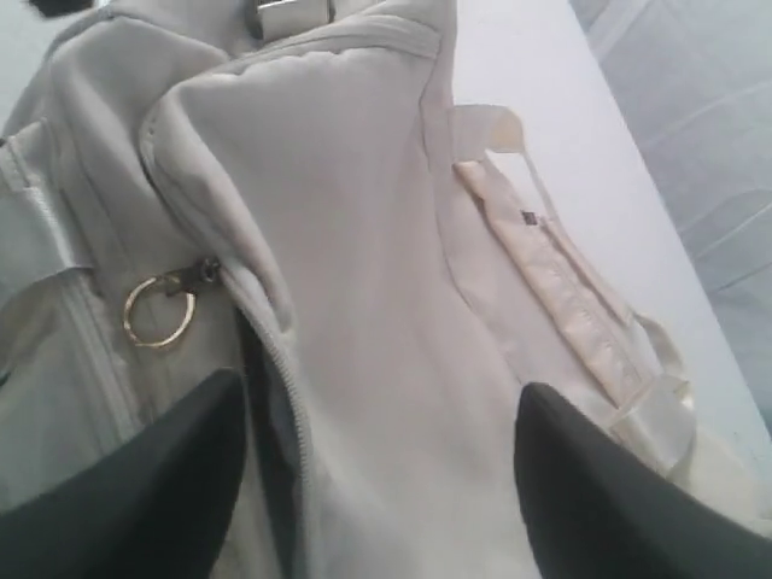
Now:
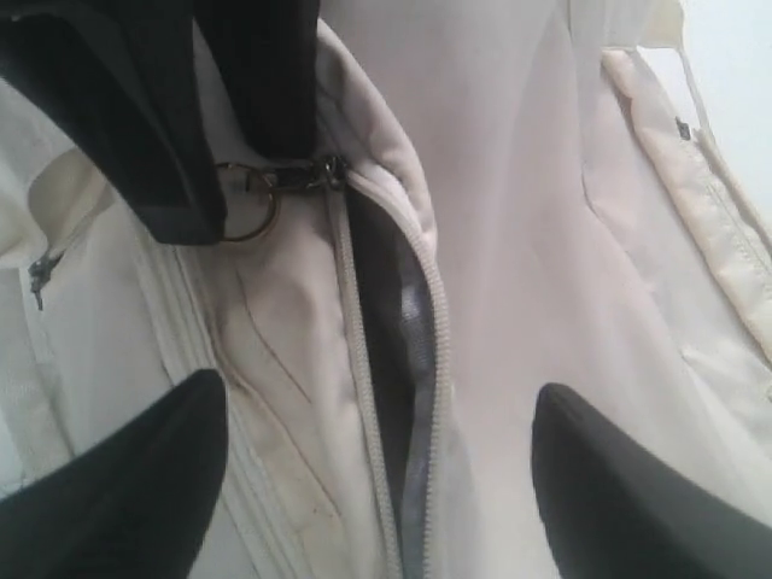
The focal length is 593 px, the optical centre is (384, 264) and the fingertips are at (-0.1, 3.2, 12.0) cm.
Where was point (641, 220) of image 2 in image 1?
[497, 295]
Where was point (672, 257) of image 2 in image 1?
[528, 321]
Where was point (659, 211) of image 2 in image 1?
[513, 286]
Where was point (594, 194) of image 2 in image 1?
[457, 278]
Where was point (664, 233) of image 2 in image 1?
[519, 303]
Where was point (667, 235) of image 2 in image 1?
[522, 304]
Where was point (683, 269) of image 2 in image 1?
[537, 330]
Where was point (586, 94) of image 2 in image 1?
[443, 200]
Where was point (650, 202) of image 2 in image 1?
[505, 279]
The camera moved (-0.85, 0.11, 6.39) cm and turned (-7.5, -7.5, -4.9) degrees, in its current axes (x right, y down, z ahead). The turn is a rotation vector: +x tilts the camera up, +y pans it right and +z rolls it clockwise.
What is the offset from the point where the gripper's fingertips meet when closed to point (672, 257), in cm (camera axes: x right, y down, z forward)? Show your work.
In image 1: (528, 321)
Lens distortion: small
Without the rotation = (528, 321) rotated by (7.5, 7.5, 4.9) degrees = (610, 260)
Shift in x = 610 - 672 = -62 px
Pixels from centre = 610 - 384 = 226 px
Depth = (focal length * move right - pixels from centre * move ahead) / shift = (593 * (-0.85) - 226 * 6.39) / (-62) = (-504.05 - 1444.14) / (-62) = -1948.19 / (-62) = 31.4 cm
Right of the camera ~ 15.0 cm
Down from the camera ~ -0.3 cm
From the fingertips = (right, down, depth) - fingertips = (15.0, -0.3, 31.4) - (-0.1, 3.2, 12.0) = (15.1, -3.5, 19.4) cm
If I closed now, would that point be between the fingertips? no
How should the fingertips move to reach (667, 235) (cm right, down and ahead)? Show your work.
In image 1: (522, 304)
Lens distortion: small
Without the rotation = (522, 304) rotated by (7.5, 7.5, 4.9) degrees = (606, 242)
Shift in x = 606 - 667 = -61 px
Pixels from centre = 606 - 384 = 222 px
Depth = (focal length * move right - pixels from centre * move ahead) / shift = (593 * (-0.85) - 222 * 6.39) / (-61) = (-504.05 - 1418.58) / (-61) = -1922.63 / (-61) = 31.5 cm
Right of the camera = (x - centre x) * depth / focal length = (667 - 384) * 31.5 / 593 = 15.0 cm
Down from the camera = (y - centre y) * depth / focal length = (235 - 264) * 31.5 / 593 = -1.5 cm
From the fingertips = (right, down, depth) - fingertips = (15.0, -1.5, 31.5) - (-0.1, 3.2, 12.0) = (15.1, -4.7, 19.5) cm
If I closed now, would that point be between the fingertips? no
